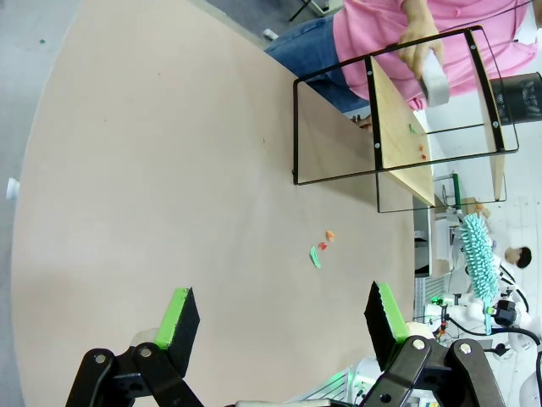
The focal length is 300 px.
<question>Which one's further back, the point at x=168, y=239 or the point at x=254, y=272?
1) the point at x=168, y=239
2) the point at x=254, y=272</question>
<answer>2</answer>
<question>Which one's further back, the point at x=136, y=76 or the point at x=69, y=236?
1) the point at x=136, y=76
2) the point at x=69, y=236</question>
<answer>1</answer>
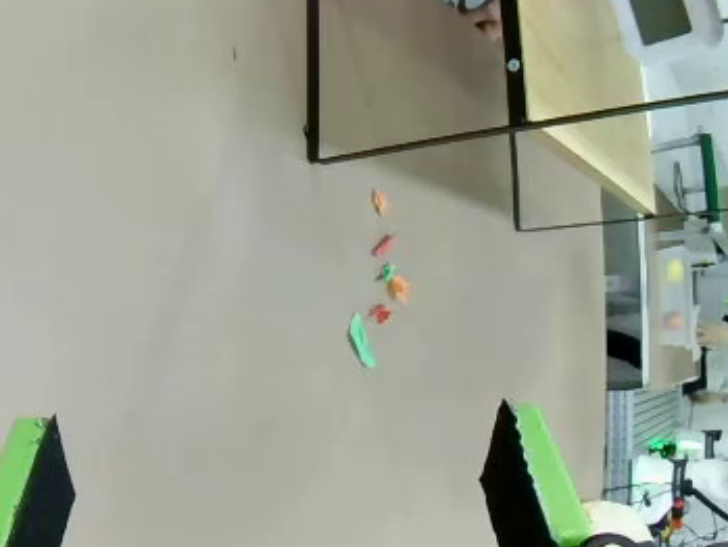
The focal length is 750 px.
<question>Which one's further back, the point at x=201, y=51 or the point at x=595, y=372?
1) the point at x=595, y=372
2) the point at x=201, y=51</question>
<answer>1</answer>
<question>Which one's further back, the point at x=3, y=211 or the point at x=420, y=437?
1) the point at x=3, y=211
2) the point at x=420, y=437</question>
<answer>2</answer>
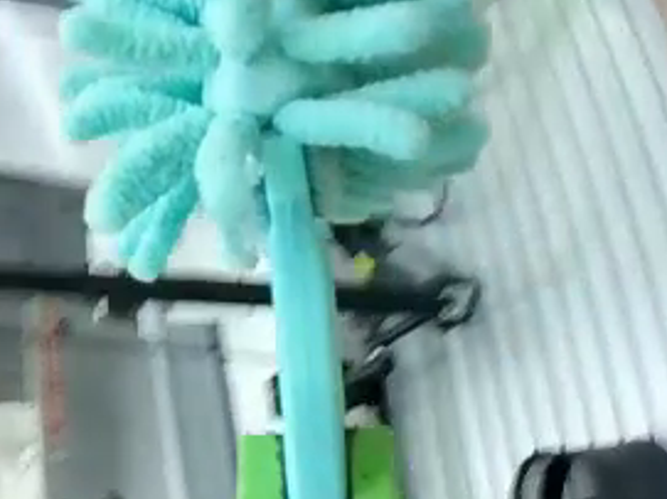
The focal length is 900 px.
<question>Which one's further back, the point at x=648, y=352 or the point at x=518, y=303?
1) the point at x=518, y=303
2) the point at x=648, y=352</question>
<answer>1</answer>
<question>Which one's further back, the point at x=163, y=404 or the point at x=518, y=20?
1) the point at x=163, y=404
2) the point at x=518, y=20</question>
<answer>1</answer>
